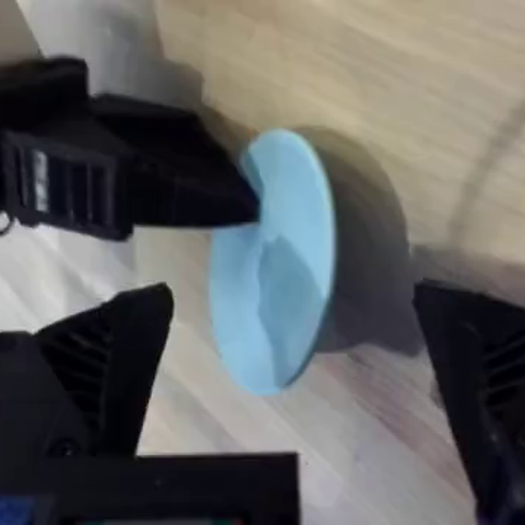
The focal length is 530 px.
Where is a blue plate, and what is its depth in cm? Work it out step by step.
Pixel: (271, 283)
Opposite edges: (267, 394), (278, 131)
Size in pixels = sqrt((278 - 267)^2 + (394 - 131)^2) = 263 px
Actual size ≈ 11.2 cm
Distance from the camera = focal length * actual size / size in pixels = 530 * 11.2 / 263 = 22.6 cm
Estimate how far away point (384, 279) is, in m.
0.230
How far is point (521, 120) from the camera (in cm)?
18.0
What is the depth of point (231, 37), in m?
0.253
